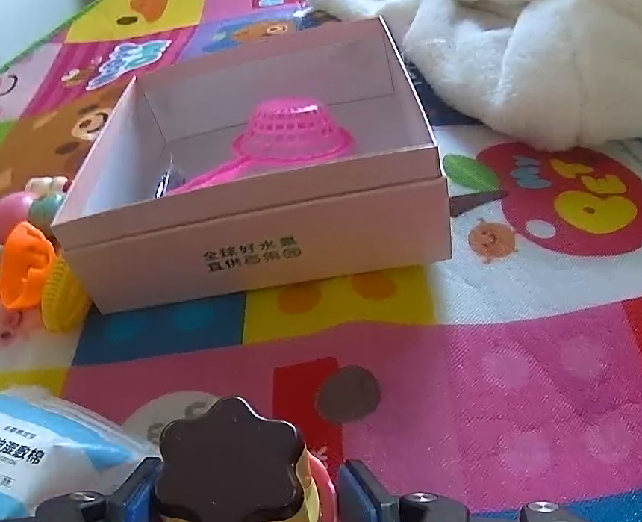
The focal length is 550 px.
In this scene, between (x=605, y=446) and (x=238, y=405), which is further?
(x=605, y=446)

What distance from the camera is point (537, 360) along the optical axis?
0.24 metres

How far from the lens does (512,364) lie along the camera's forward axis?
0.24 m

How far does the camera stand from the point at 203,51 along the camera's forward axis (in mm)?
586

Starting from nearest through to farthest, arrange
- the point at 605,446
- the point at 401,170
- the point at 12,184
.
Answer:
the point at 605,446
the point at 401,170
the point at 12,184

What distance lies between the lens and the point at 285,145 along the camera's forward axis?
1.131 feet

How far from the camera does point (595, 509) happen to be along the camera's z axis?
18.2 centimetres

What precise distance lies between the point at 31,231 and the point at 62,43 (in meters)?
0.52

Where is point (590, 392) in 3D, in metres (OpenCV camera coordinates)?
(0.121, 0.054, 0.222)

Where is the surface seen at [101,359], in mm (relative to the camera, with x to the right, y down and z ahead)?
(-116, 51, 275)

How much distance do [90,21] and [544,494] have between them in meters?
0.83

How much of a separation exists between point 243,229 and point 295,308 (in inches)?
1.91

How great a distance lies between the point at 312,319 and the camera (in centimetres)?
27.2

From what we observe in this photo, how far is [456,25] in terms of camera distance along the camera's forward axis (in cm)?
45.9

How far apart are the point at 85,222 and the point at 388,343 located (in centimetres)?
16.0

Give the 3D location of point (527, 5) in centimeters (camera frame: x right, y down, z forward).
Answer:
(17.9, -22.0, 41.5)

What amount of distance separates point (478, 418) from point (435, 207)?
98 millimetres

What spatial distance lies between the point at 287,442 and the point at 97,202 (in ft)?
0.79

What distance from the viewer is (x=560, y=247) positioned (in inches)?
11.32

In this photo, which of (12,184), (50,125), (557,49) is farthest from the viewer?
(50,125)

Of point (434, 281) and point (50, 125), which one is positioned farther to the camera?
point (50, 125)

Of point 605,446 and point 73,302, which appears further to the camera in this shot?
point 73,302

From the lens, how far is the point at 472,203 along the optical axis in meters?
0.32
